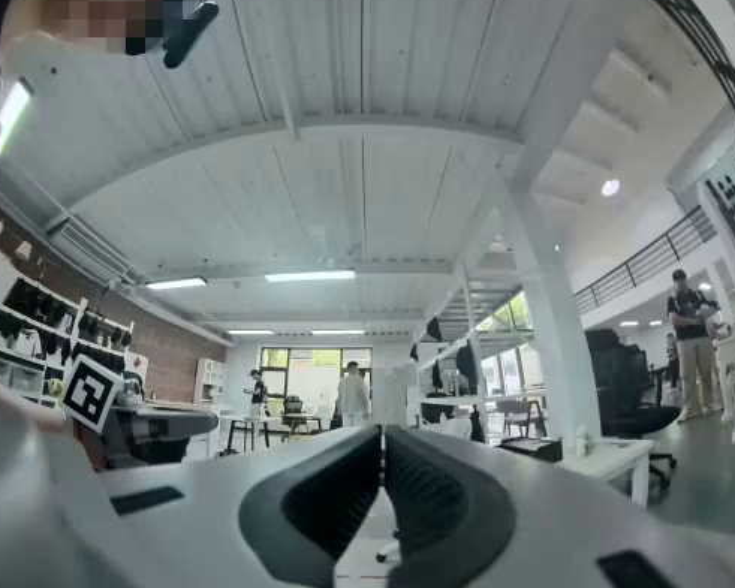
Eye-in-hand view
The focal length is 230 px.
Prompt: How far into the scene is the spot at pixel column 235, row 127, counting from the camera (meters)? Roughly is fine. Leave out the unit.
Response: 1.4

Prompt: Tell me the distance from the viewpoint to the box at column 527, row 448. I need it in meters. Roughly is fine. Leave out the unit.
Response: 0.6

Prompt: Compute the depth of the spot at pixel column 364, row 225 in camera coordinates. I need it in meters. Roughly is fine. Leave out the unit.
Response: 2.5

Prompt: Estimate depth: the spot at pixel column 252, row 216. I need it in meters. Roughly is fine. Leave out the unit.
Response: 2.4

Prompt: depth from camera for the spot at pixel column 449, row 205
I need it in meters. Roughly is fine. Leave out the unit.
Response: 2.2

